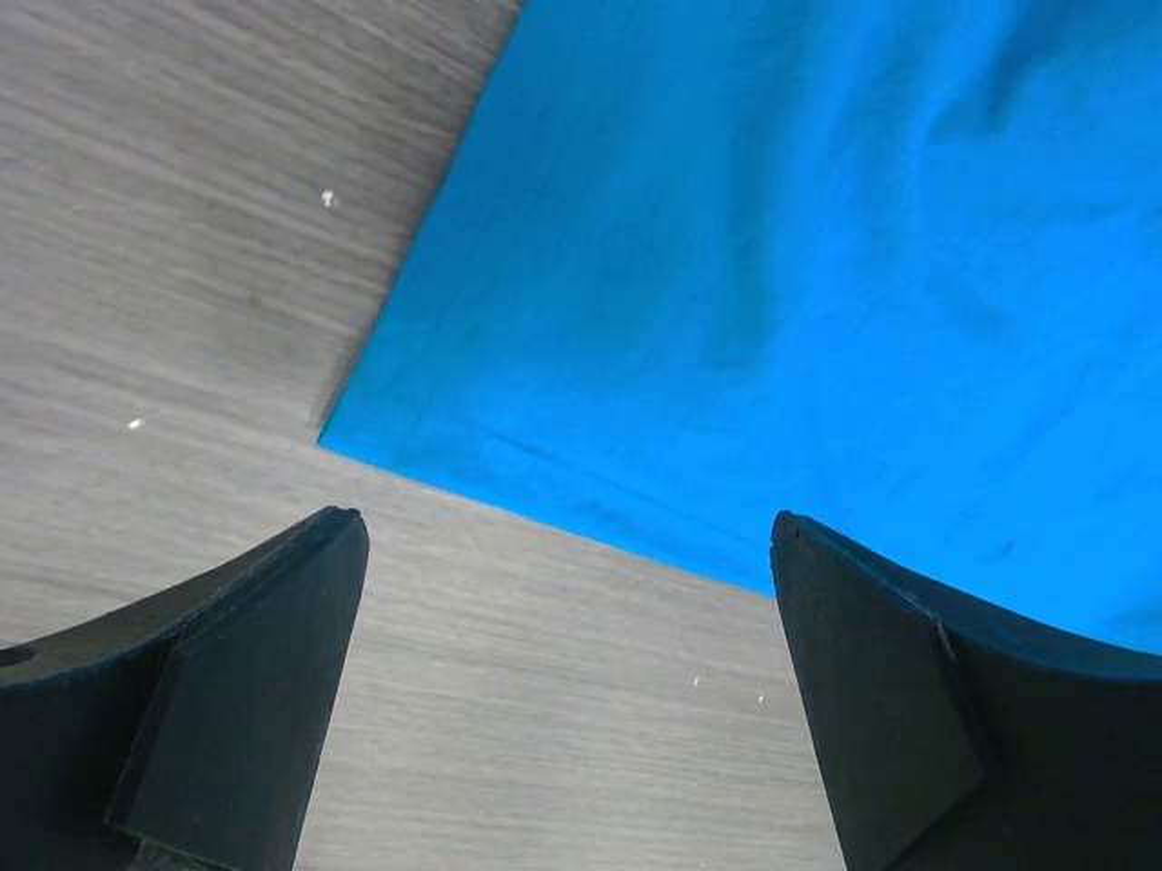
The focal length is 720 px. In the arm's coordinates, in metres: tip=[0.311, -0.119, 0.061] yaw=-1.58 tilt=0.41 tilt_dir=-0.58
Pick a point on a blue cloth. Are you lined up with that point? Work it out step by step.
Blue cloth: at (817, 258)
Spot straight below the gripper: (525, 415)
Gap right in the picture ≈ 0.079 m
Gap up in the picture ≈ 0.038 m
Picture right, in the arm's axes = (cos(yaw), sin(yaw)) = (cos(-1.58), sin(-1.58)) = (-0.009, -1.000)
Picture up, in the arm's axes = (-sin(yaw), cos(yaw)) = (1.000, -0.009)
Move = gap right × picture right + gap up × picture up = 0.079 × (-0.009, -1.000) + 0.038 × (1.000, -0.009) = (0.037, -0.079) m
New position = tip + move = (0.311, -0.119) + (0.037, -0.079) = (0.348, -0.198) m
Distance to move = √(0.037² + (-0.079)²) = 0.087 m
Lined up (within 0.02 m)? 0.087 ≥ 0.02, so no
